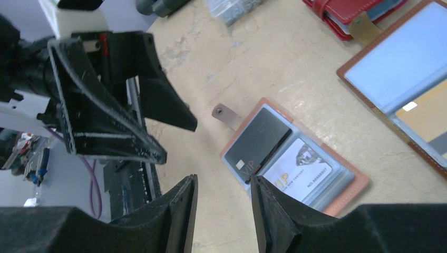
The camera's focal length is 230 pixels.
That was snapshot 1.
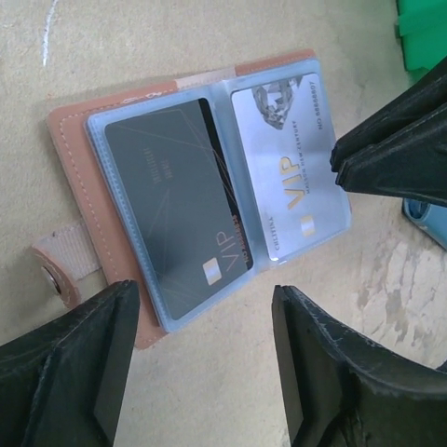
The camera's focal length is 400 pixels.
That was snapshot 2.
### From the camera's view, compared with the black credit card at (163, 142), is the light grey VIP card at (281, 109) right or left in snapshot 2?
Right

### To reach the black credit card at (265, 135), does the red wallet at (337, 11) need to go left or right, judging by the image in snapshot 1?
Left

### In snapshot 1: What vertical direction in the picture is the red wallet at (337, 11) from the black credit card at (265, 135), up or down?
Up

